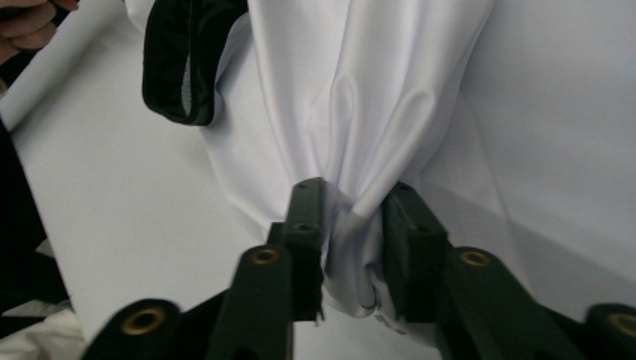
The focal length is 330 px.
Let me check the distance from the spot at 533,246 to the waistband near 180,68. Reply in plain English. Roughly 20.3 centimetres.
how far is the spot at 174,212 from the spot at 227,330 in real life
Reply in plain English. They're about 15.9 centimetres apart.
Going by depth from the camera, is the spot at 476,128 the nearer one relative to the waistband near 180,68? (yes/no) yes
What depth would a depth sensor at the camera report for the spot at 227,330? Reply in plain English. Depth: 5.1 centimetres.
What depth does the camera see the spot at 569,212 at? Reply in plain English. Roughly 10.3 centimetres from the viewpoint.
